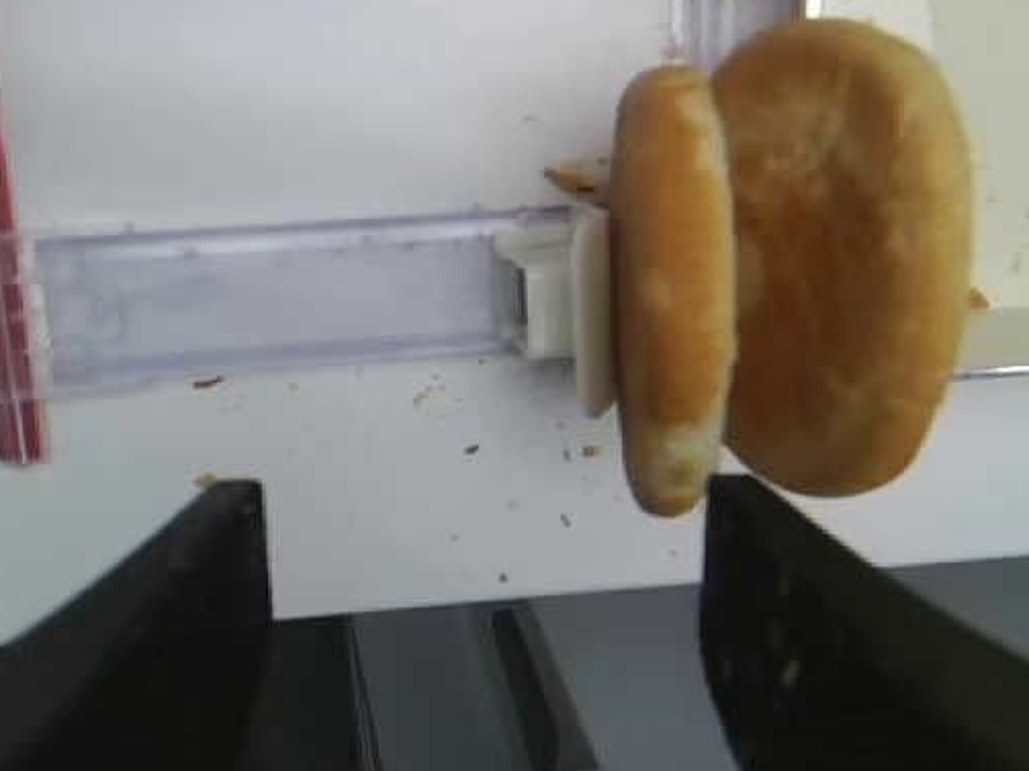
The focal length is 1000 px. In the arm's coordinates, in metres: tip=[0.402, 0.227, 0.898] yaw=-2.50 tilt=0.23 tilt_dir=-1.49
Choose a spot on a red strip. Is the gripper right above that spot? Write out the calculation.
Red strip: at (9, 346)
Going straight down, the gripper lands at: (415, 339)
Error right in the image: about -0.095 m
Error up in the image: about 0.001 m
Image right, in the arm's axes = (cos(yaw), sin(yaw)) = (cos(-2.50), sin(-2.50)) = (-0.801, -0.598)
Image up, in the arm's axes = (-sin(yaw), cos(yaw)) = (0.598, -0.801)
Move = error right * image right + error up * image up = -0.095 * (-0.801, -0.598) + 0.001 * (0.598, -0.801) = (0.077, 0.056) m
Goal = tip + move = (0.402, 0.227) + (0.077, 0.056) = (0.479, 0.283) m
Distance to move = sqrt(0.077^2 + 0.056^2) = 0.095 m
Lined up (within 0.02 m)? 0.095 >= 0.02, so no
